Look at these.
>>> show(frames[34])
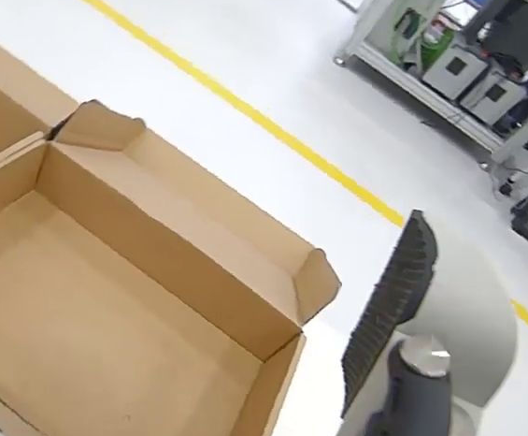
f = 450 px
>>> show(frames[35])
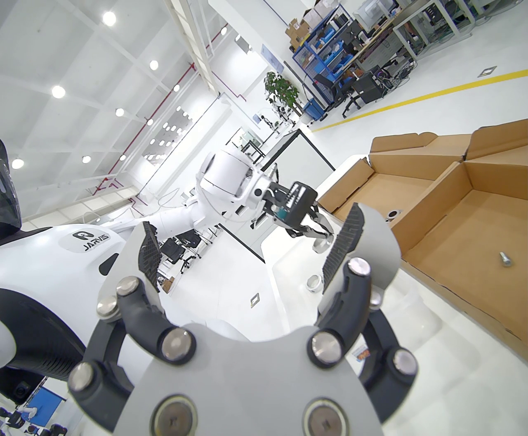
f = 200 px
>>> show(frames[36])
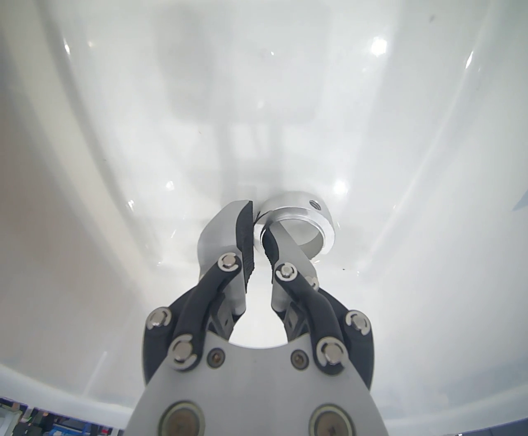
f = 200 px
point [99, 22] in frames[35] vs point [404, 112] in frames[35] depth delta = 0.5 m
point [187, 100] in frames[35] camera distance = 5.7 m
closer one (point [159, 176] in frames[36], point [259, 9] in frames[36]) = Point [259, 9] in frames[36]
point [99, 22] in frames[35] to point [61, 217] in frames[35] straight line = 4.5 m
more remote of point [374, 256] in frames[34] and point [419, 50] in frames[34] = Point [419, 50] in frames[34]
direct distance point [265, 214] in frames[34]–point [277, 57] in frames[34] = 2.1 m
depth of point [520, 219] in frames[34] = 2.7 m
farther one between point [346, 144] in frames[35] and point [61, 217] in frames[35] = Point [61, 217] in frames[35]
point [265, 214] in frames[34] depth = 0.7 m
